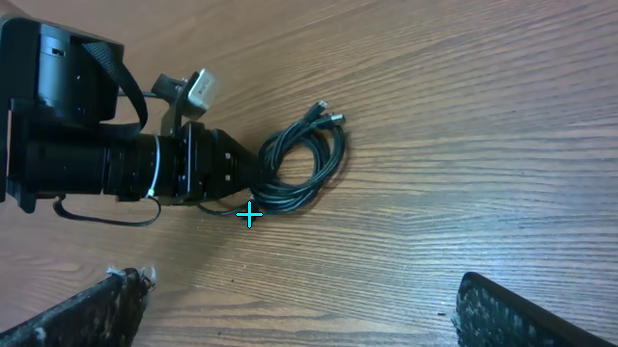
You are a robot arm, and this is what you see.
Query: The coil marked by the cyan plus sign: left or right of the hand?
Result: Left
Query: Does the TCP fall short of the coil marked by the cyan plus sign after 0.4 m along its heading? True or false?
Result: False
